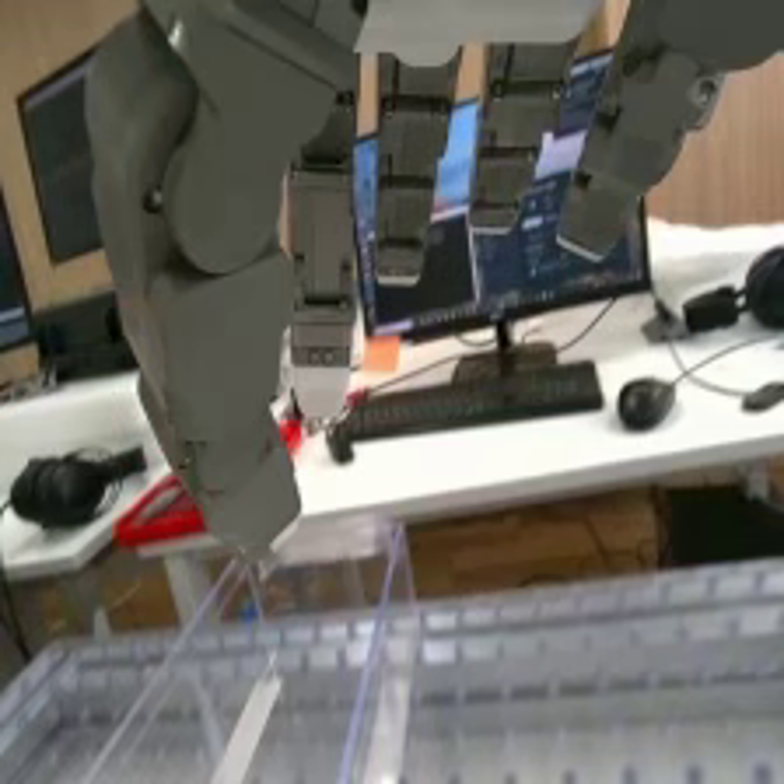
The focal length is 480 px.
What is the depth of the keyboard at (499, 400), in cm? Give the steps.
Real span ≈ 42.4 cm
Endpoints: (331, 434), (595, 381)
Apparent span = √((595 − 331)² + (434 − 381)²) = 269 px
Depth = focal length × real span ÷ apparent span = 480 × 42.4 ÷ 269 = 75.7 cm
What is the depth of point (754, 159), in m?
2.093
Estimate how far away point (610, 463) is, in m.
0.564
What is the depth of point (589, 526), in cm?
176.9
